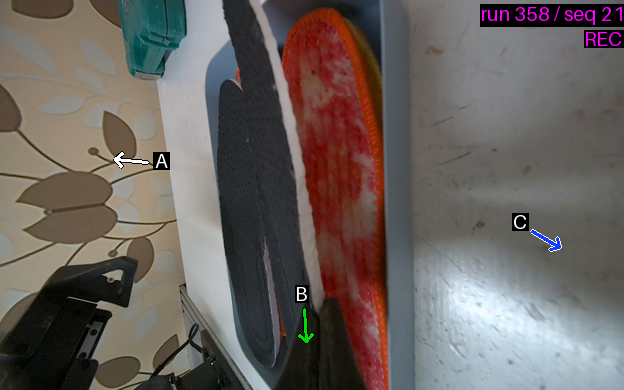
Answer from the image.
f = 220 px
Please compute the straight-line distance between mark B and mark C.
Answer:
10.1 cm
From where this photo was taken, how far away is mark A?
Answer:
54.1 cm
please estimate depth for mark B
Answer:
7.2 cm
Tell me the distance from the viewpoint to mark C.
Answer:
8.3 cm
